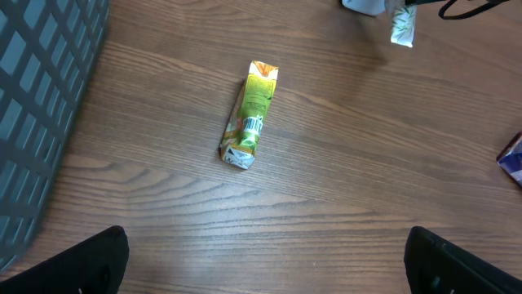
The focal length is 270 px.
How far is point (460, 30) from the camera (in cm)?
57.9
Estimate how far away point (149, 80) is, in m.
0.352
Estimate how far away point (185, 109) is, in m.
0.354
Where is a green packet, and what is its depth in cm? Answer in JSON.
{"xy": [240, 142], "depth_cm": 30.8}
